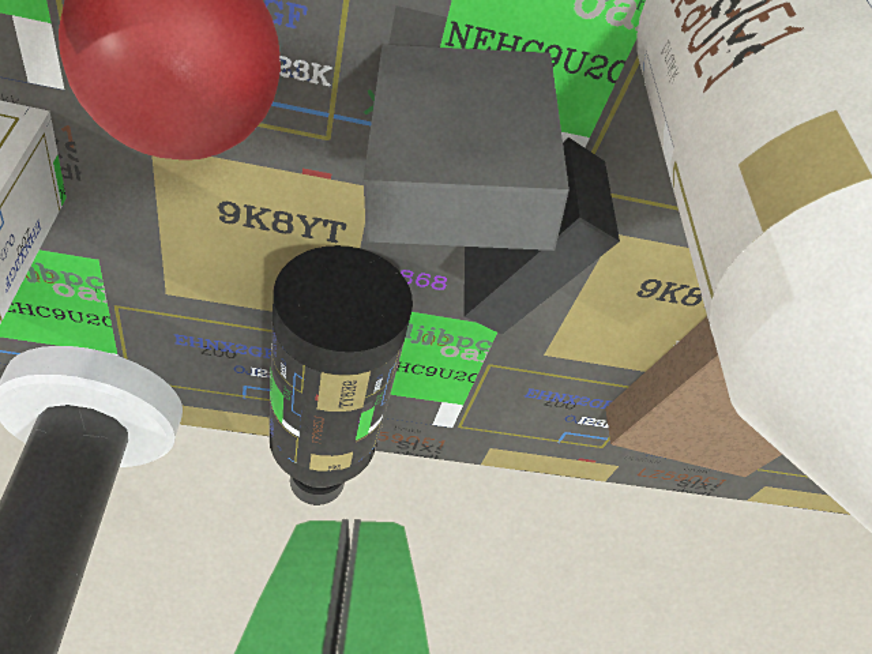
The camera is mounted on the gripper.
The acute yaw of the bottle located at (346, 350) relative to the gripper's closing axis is 80 deg.
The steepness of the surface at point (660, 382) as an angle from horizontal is 90 deg.
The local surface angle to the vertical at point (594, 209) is 0 deg.
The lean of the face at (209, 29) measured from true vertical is 34 deg.
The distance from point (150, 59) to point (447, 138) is 7.6 centimeters.
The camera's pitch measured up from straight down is 51 deg.
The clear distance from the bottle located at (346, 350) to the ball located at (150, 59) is 6.8 centimeters.
